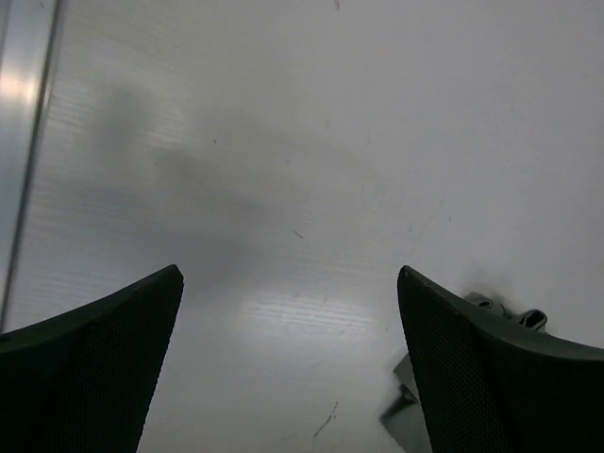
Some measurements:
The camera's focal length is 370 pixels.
the point at 310,73 vs the point at 427,280, which is further away
Options: the point at 427,280 | the point at 310,73
the point at 310,73
Does the gap between the lens and the point at 138,199 exceed 50 cm?
Options: Yes | No
No
I'm trying to tell which is farther from the camera, the point at 375,167 or the point at 20,217.
Options: the point at 375,167 | the point at 20,217
the point at 375,167
Work out how far the point at 539,78 is from the camera's viewpoint.
Options: 18.9 cm | 37.5 cm
37.5 cm
How far is it from the point at 539,78 over to the point at 375,167?
Options: 45.1 cm | 5.0 cm | 10.4 cm | 21.7 cm
21.7 cm
what is distance of the point at 325,25 to the camera
Options: 26.5 cm | 48.0 cm
26.5 cm
what's the real distance the point at 20,217 to the point at 427,280
Options: 22.7 cm | 32.3 cm | 11.3 cm | 16.0 cm
22.7 cm
